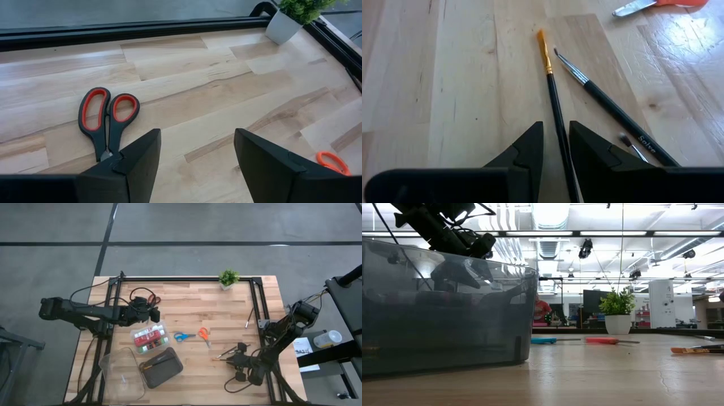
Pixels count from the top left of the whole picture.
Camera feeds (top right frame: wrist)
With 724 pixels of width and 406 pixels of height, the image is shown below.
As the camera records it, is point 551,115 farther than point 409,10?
No

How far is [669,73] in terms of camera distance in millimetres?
139

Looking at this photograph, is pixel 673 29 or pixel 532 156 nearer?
pixel 532 156

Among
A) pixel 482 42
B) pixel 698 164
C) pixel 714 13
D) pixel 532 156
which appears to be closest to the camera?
pixel 532 156

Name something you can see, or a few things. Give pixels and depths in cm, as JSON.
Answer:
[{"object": "orange-tipped brush", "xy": [552, 90], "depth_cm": 12.7}]

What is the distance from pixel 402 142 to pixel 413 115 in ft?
0.061

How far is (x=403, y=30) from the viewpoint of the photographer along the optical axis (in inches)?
5.92

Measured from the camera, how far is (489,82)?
0.132m

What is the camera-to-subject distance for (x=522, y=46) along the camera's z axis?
147 millimetres

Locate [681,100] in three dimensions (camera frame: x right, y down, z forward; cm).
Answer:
(9.9, -0.1, 12.9)

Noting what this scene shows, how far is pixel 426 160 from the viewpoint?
0.353ft

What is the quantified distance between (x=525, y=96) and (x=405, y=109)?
81 millimetres

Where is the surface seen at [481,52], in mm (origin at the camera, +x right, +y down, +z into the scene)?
(-48, -38, 144)

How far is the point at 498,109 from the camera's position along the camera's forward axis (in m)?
0.123

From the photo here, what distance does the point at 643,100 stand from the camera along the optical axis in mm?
128

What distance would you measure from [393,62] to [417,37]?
1.07 inches

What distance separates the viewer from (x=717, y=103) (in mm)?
129

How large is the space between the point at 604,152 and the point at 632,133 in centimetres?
5.9
